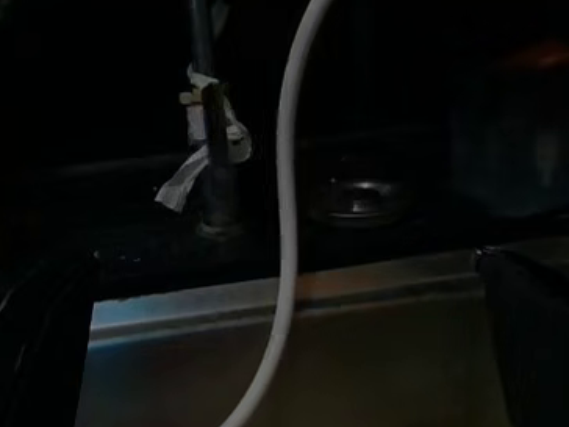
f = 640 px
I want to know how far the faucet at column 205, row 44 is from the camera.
Looks like 40.0 centimeters.
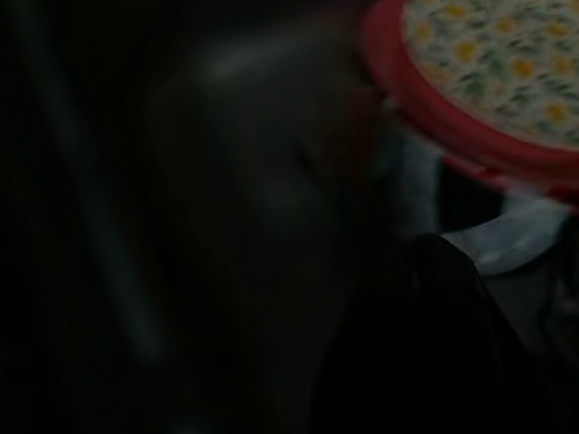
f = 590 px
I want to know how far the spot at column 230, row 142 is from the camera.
Looks like 34.1 centimeters.
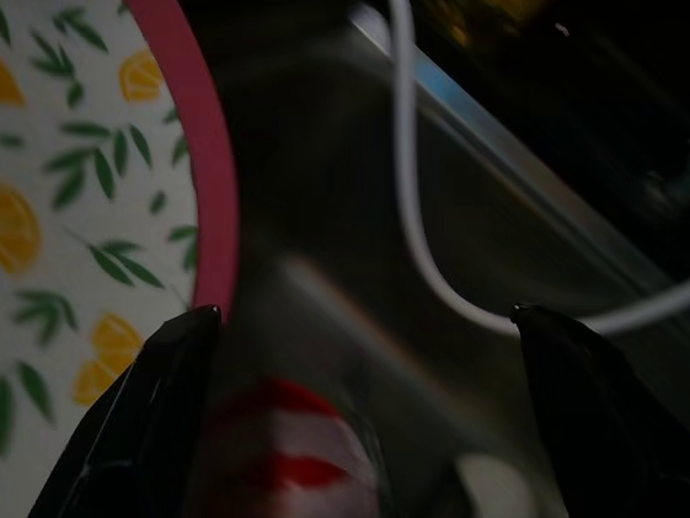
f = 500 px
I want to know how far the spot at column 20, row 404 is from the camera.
Looks like 10.9 centimeters.
